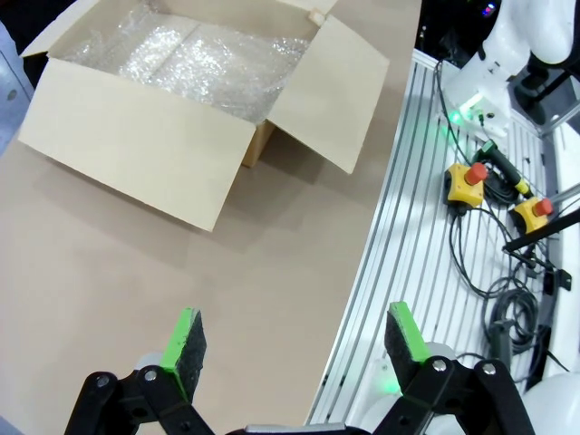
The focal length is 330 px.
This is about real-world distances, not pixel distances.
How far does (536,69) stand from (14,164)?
2.95 metres

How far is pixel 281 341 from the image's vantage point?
0.38 metres

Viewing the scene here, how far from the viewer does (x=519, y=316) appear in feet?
1.95

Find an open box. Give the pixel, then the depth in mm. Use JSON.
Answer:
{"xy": [137, 146], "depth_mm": 348}

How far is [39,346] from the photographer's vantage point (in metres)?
0.32

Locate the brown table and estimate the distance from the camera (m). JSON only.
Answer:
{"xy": [137, 273], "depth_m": 0.372}

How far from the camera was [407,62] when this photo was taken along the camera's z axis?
574 millimetres

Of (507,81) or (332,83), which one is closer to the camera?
(332,83)

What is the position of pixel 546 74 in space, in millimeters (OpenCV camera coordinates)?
(1993, -1143, 1787)

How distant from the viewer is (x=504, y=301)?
0.59 meters

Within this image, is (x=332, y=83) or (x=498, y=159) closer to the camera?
(x=332, y=83)

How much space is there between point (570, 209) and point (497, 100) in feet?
1.33

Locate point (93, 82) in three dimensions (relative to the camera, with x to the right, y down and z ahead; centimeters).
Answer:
(-25.2, -18.1, 34.4)

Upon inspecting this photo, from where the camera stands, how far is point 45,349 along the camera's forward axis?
317mm

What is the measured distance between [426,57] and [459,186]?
48.6cm

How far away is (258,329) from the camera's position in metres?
0.38

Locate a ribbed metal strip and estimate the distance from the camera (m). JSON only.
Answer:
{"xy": [408, 227], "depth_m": 0.626}

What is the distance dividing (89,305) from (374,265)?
0.47m

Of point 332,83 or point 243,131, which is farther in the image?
point 332,83

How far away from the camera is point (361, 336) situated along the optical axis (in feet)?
1.77
